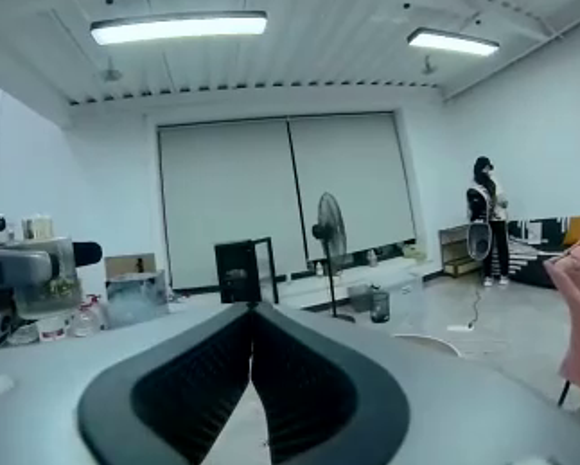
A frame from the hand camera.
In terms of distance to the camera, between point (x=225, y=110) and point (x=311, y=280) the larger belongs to point (x=311, y=280).
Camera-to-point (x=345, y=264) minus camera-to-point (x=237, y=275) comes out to 1.08 m.
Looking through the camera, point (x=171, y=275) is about 3.28 m away.
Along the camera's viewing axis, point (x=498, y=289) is 2.89 m out.
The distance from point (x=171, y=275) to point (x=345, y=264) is 2.40 m.
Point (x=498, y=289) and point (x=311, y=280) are 2.29 m apart.
